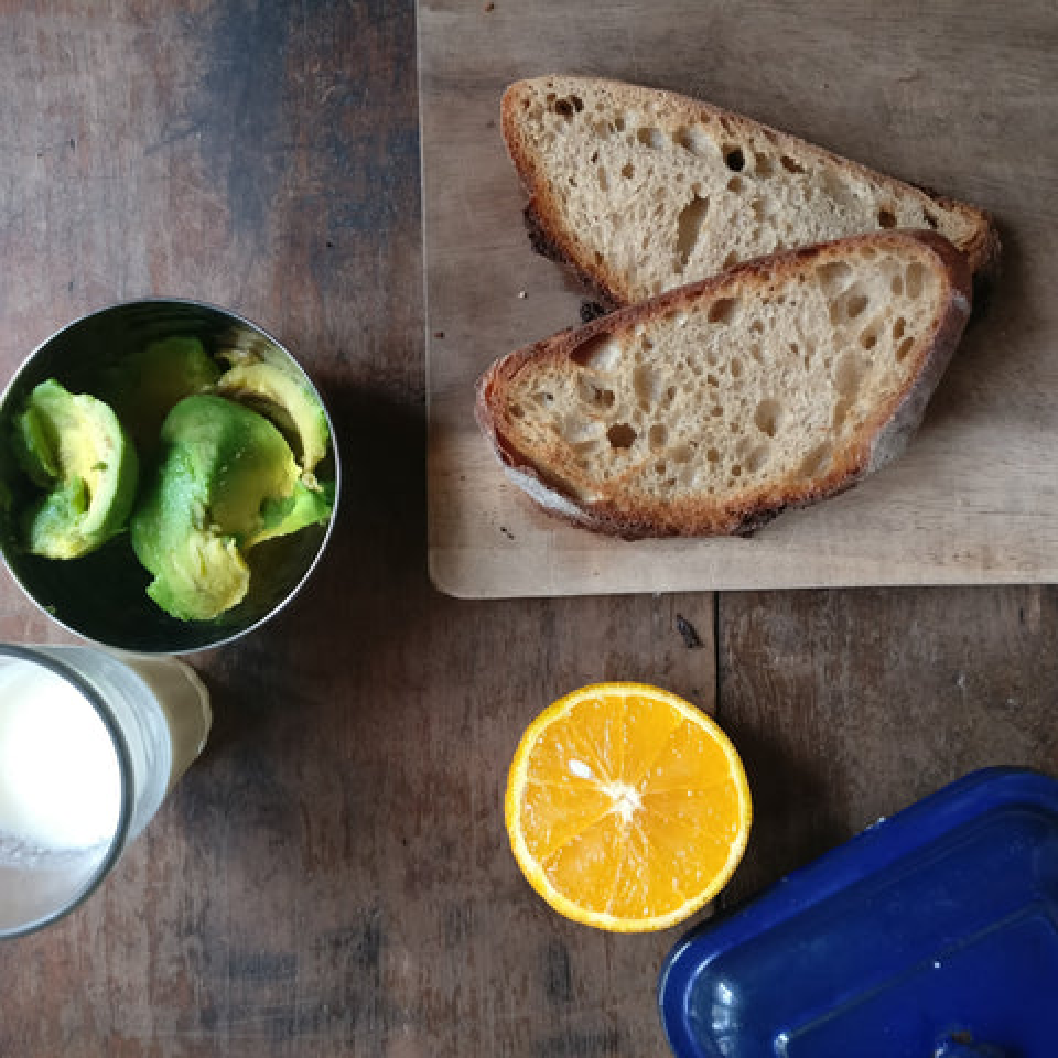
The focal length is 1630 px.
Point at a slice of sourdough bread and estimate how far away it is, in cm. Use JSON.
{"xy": [691, 186], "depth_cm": 50.1}
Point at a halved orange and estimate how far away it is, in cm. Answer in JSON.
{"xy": [627, 807], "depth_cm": 49.6}
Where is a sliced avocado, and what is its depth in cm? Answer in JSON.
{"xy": [210, 503], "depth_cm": 45.0}
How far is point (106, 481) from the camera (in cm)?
44.9
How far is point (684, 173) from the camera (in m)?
0.500
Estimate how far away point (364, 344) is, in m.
0.516
